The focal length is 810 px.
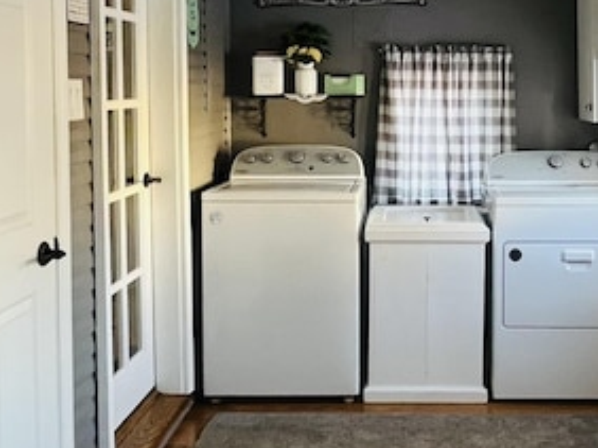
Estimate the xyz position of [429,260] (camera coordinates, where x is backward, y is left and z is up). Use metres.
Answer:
(-3.52, -0.57, -0.16)

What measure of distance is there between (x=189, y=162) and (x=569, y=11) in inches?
79.9

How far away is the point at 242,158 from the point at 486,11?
4.67 ft

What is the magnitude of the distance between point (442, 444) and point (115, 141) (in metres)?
1.68

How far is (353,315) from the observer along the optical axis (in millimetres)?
3585

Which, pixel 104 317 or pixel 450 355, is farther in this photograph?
pixel 450 355

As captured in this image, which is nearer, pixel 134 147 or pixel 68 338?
pixel 68 338

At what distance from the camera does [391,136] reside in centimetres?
401

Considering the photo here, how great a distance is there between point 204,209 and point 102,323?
42.7 inches

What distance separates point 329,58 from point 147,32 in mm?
1094

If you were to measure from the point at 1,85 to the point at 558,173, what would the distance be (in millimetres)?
2734

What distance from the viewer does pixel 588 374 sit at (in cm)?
347

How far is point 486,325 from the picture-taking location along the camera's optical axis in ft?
11.7

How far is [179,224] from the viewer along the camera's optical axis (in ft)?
11.6

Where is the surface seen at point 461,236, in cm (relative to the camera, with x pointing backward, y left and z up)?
(-348, -70, -6)

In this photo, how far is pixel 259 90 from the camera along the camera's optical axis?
12.8 ft

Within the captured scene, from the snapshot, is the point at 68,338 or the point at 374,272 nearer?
the point at 68,338

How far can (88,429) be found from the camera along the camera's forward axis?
2583 millimetres

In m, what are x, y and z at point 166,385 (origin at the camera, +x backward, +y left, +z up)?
(-3.70, 0.55, -0.67)

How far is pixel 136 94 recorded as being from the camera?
10.8ft

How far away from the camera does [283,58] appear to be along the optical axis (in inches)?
153
